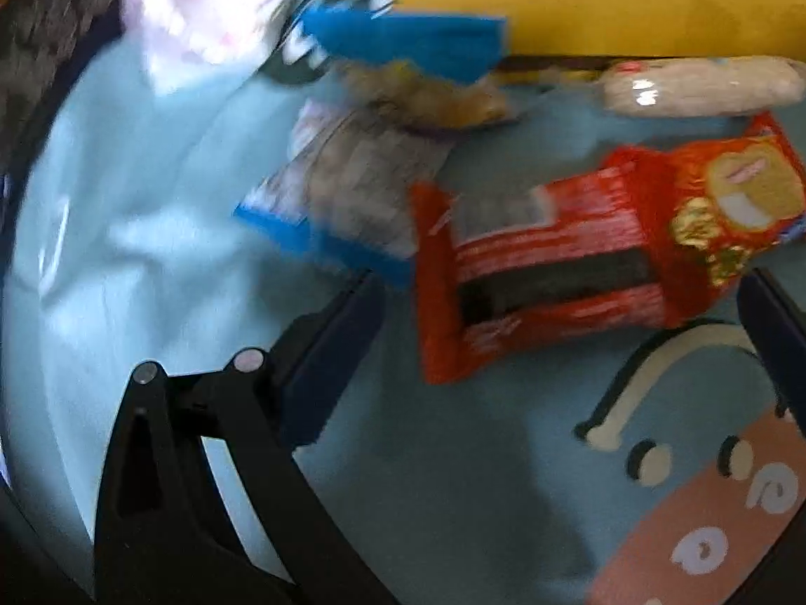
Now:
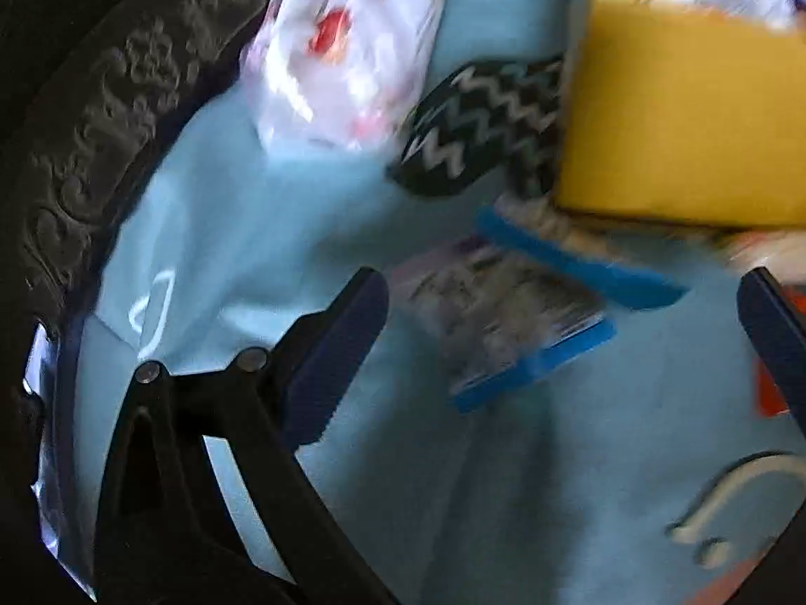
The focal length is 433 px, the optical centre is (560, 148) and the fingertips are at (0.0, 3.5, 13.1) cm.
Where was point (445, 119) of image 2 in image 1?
[309, 14]
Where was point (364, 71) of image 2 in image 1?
out of view
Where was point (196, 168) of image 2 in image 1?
[90, 107]
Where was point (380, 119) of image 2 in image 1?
[248, 23]
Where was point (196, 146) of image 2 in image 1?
[90, 90]
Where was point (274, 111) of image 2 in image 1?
[156, 41]
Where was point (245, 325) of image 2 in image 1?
[129, 238]
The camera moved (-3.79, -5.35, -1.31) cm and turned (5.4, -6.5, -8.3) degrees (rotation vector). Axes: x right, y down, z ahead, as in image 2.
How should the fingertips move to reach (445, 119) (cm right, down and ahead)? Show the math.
In image 1: (309, 14)
Lens distortion: too large to triangulate
Depth by eye: about 22.8 cm
Right of the camera = (x - centre x) * depth / focal length = (445 - 560) * 22.8 / 433 = -6.1 cm
Down from the camera = (y - centre y) * depth / focal length = (119 - 148) * 22.8 / 433 = -1.5 cm
From the fingertips = (right, down, depth) - fingertips = (-6.1, -1.5, 22.8) - (0.0, 3.5, 13.1) = (-6.1, -5.0, 9.7) cm
If I closed now, would that point be between the fingertips? no
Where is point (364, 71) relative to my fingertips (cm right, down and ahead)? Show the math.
In image 1: out of view, so can't triangulate
Depth by eye: about 21.0 cm
Right of the camera: about -10.4 cm
Down from the camera: about -4.0 cm
From the fingertips = (right, down, depth) - fingertips = (-10.4, -4.0, 21.0) - (0.0, 3.5, 13.1) = (-10.4, -7.5, 7.9) cm
If I closed now, would that point be between the fingertips? no
